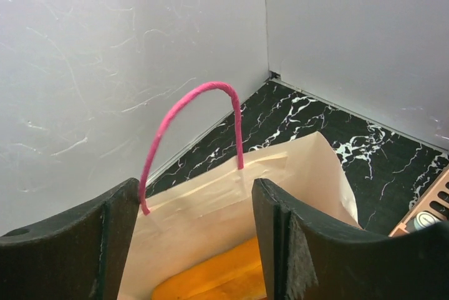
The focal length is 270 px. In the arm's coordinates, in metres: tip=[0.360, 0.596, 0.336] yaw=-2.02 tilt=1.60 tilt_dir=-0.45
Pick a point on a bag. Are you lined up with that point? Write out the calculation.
Bag: pixel (197, 223)
Going straight down, the gripper lands at: (233, 272)
Offset right in the image ≈ -0.021 m
Offset up in the image ≈ 0.025 m
Image right, in the arm's axes = (cos(yaw), sin(yaw)) = (cos(-2.02), sin(-2.02)) = (-0.434, -0.901)
Image up, in the arm's axes = (-sin(yaw), cos(yaw)) = (0.901, -0.434)
Move = offset right · image right + offset up · image up = -0.021 · (-0.434, -0.901) + 0.025 · (0.901, -0.434) = (0.032, 0.008) m
Target = tip + move = (0.360, 0.596) + (0.032, 0.008) = (0.392, 0.604) m
Length of the move = √(0.032² + 0.008²) = 0.033 m
Lined up (within 0.02 m)? 0.033 ≥ 0.02, so no
